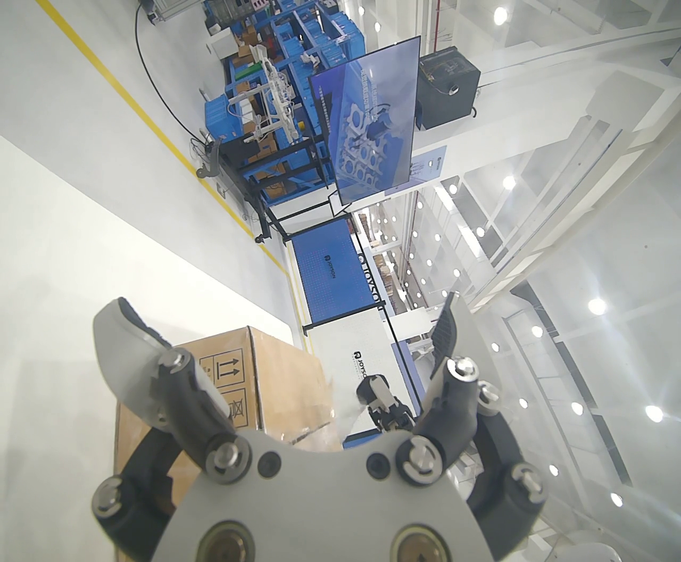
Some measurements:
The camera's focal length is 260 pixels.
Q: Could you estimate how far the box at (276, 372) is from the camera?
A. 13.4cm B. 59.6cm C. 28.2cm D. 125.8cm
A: C.
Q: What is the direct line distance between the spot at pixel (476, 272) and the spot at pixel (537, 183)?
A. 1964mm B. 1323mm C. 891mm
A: A.
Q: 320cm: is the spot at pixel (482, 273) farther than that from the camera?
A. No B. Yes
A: B.
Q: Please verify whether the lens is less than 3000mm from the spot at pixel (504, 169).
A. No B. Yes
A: A.
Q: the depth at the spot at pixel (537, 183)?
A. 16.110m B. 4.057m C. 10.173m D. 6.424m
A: B.
